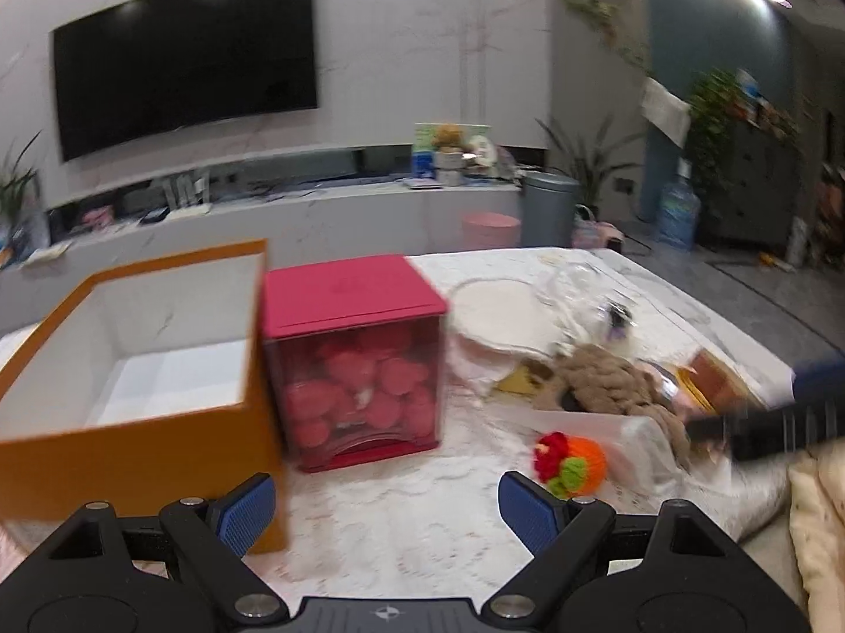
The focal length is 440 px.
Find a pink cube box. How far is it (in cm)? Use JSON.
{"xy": [354, 332], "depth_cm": 26.6}
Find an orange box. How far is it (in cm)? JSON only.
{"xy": [137, 400], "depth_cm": 38.1}
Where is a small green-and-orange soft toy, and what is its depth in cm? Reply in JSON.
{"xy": [570, 466], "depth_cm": 25.5}
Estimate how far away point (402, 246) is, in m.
1.801
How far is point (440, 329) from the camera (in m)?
0.280
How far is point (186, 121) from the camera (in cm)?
142.1
